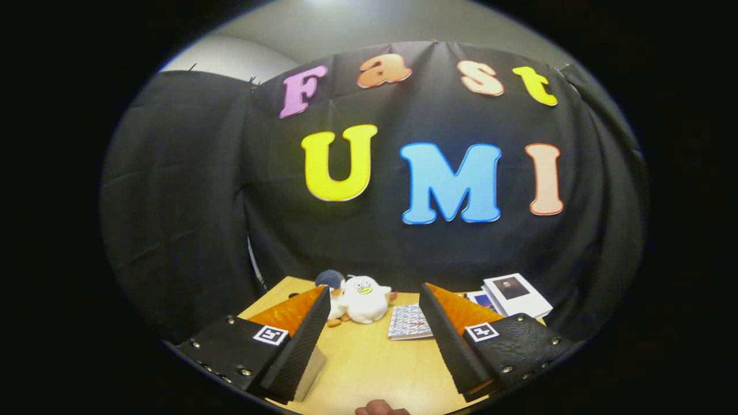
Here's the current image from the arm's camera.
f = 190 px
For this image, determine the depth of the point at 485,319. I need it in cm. 8.2cm
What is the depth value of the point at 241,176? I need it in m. 0.901m
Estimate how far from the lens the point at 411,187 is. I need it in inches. 24.5in
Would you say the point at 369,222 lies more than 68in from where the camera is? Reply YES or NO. NO
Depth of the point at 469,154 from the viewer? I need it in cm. 53.6cm
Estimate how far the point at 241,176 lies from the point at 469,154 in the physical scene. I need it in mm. 1164mm
